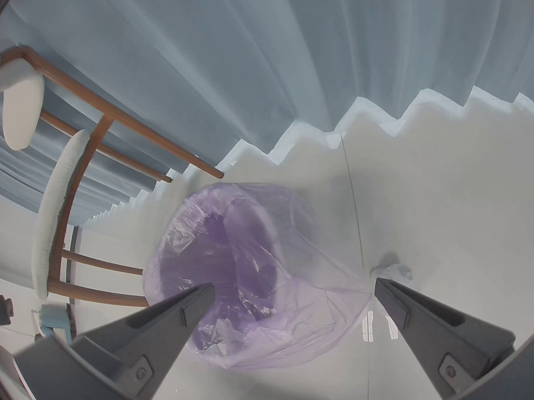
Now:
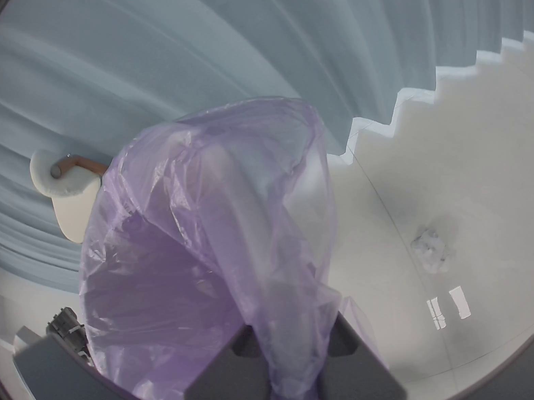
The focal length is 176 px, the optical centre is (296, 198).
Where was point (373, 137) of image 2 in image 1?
[372, 128]
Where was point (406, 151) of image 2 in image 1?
[405, 157]
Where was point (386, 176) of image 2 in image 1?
[371, 177]
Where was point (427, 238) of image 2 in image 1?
[394, 270]
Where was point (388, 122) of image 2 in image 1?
[397, 116]
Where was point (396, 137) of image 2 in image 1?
[398, 138]
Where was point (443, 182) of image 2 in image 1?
[435, 210]
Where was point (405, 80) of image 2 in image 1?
[435, 80]
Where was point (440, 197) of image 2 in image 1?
[425, 227]
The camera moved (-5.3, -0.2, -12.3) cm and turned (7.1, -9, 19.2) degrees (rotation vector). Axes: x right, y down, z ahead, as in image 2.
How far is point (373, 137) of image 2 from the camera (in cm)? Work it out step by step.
Same point in image 1: (372, 128)
Lens distortion: too large to triangulate
Estimated depth ≈ 56.3 cm
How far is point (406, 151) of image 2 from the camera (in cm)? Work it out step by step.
Same point in image 1: (405, 157)
Lens distortion: too large to triangulate
Estimated depth ≈ 48.5 cm
